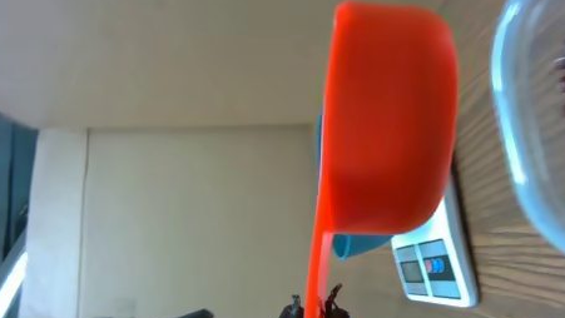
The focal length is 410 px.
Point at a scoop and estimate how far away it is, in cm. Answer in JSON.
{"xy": [391, 82], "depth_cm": 9.0}
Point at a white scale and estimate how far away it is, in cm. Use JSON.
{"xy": [430, 249], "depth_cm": 39.9}
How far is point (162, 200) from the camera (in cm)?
115.8
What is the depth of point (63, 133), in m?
1.122
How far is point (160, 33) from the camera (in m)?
0.664
